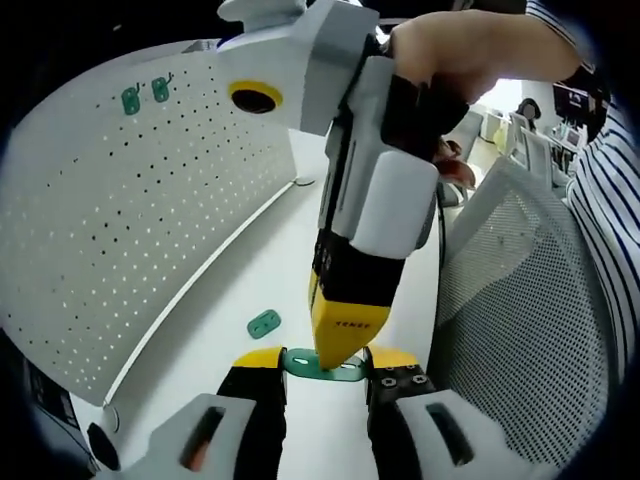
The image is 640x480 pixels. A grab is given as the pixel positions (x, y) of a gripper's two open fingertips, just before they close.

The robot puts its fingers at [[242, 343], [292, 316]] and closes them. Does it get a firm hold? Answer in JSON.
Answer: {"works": false, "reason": "slips"}

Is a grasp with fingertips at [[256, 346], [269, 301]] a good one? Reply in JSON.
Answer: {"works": false, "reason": "slips"}

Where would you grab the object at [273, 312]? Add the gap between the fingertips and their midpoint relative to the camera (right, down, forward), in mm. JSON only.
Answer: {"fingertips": [[243, 337], [284, 311]], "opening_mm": 64, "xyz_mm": [-73, 96, 247]}

